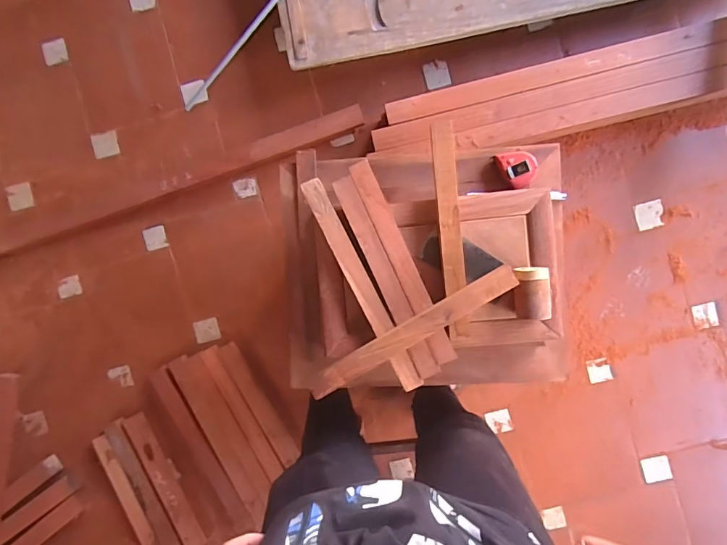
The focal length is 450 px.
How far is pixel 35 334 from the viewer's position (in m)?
1.370

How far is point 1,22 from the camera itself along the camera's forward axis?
4.633 ft

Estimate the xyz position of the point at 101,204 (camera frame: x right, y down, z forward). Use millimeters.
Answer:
(-785, -203, 1347)

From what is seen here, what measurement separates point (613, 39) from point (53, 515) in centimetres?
213.1

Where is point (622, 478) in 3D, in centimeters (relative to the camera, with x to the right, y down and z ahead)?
(71.8, 57.1, 124.4)

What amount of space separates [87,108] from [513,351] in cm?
143.8

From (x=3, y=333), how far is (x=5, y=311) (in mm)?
70

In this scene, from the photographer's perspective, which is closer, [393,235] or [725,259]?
[393,235]

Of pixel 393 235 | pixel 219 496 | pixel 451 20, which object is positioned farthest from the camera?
pixel 219 496

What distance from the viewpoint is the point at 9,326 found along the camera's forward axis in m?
1.428

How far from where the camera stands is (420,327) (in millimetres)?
659

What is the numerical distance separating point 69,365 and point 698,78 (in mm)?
1891

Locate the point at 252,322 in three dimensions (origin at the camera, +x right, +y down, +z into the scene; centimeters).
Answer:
(-32.7, 14.9, 132.4)

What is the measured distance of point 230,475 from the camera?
1293mm

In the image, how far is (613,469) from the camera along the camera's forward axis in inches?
49.12

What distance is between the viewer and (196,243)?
133.6cm

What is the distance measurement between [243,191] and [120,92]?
1.851 feet

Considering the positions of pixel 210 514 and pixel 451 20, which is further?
pixel 210 514

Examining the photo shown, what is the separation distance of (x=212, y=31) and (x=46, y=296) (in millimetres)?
945

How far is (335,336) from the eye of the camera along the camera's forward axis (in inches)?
28.44

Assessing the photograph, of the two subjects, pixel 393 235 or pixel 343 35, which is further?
pixel 343 35

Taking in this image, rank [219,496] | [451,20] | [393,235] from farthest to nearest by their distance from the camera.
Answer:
[219,496] > [451,20] > [393,235]

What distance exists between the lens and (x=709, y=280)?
1208 millimetres
